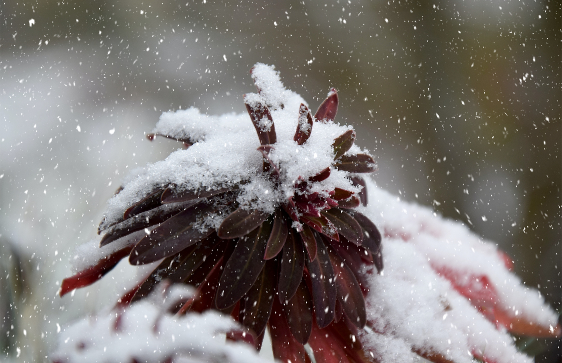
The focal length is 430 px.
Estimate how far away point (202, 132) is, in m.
0.17
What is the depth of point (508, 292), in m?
0.21
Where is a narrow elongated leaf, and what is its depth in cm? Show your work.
Position in the image: (142, 221)
Edge pixels: (99, 241), (194, 201)
Size in the image = √((194 - 99)² + (241 - 201)²) = 103 px
True size ≈ 3.5 cm
Depth = focal length · true size / size in the image = 430 · 3.5 / 103 = 14.6 cm
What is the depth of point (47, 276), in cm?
20.4
